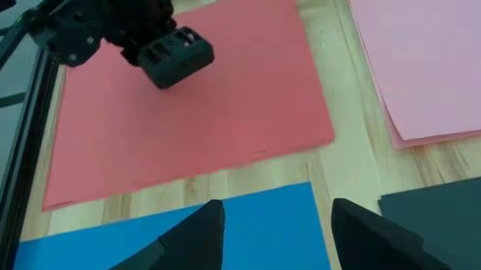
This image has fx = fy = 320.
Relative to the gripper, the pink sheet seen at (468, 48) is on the right.
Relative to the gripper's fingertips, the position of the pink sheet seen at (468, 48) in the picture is higher.
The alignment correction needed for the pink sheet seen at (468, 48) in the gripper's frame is 19 centimeters right and 5 centimeters up.
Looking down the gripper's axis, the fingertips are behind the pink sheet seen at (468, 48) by 21 centimeters.
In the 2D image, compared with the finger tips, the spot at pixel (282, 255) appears lower.
